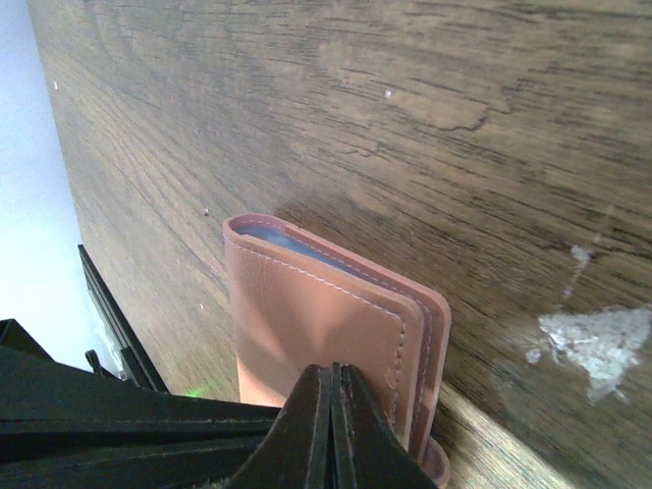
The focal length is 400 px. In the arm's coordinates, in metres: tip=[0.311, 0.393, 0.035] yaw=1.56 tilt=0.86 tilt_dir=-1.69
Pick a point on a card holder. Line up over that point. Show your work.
Card holder: at (311, 303)
Spot straight below the gripper: (385, 355)
Offset right in the image ≈ -0.009 m
Offset up in the image ≈ 0.018 m
Image right, in the arm's axes = (cos(yaw), sin(yaw)) = (cos(1.56), sin(1.56)) = (0.011, 1.000)
Image up, in the arm's axes = (-sin(yaw), cos(yaw)) = (-1.000, 0.011)
Move = offset right × image right + offset up × image up = -0.009 × (0.011, 1.000) + 0.018 × (-1.000, 0.011) = (-0.018, -0.009) m
New position = tip + move = (0.311, 0.393) + (-0.018, -0.009) = (0.293, 0.384) m
Distance to move = √((-0.018)² + (-0.009)²) = 0.02012 m
Lined up before the move (within 0.02 m)? 0.02012 ≥ 0.02, so no
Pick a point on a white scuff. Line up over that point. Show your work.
White scuff: at (601, 341)
Spot straight below the gripper: (385, 355)
Offset right in the image ≈ 0.046 m
Offset up in the image ≈ 0.027 m
Image right, in the arm's axes = (cos(yaw), sin(yaw)) = (cos(1.56), sin(1.56)) = (0.011, 1.000)
Image up, in the arm's axes = (-sin(yaw), cos(yaw)) = (-1.000, 0.011)
Move = offset right × image right + offset up × image up = 0.046 × (0.011, 1.000) + 0.027 × (-1.000, 0.011) = (-0.026, 0.046) m
New position = tip + move = (0.311, 0.393) + (-0.026, 0.046) = (0.285, 0.439) m
Distance to move = √((-0.026)² + 0.046²) = 0.053 m
Lined up before the move (within 0.02 m)? 0.053 ≥ 0.02, so no
